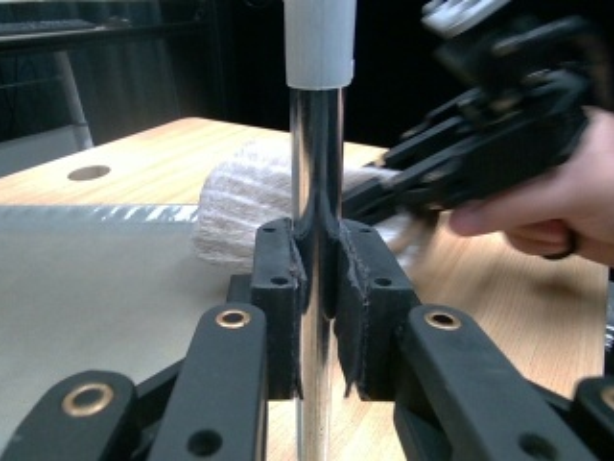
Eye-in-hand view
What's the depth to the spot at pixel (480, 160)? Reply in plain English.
About 20.6 cm from the camera.
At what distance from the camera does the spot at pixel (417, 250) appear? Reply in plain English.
Somewhere near 24.2 cm.
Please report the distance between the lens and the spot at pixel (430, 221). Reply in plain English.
23.5 cm or so.
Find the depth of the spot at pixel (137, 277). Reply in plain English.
I'd say 30.2 cm.
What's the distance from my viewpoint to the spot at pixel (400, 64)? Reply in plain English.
88.2 cm or so.
